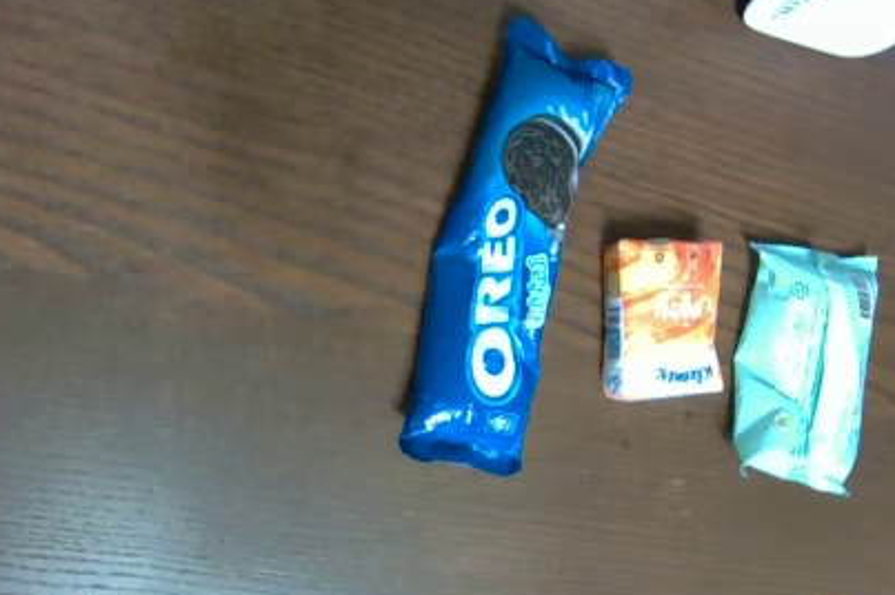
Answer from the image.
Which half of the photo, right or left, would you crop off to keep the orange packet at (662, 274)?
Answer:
left
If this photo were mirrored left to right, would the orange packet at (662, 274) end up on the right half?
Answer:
no
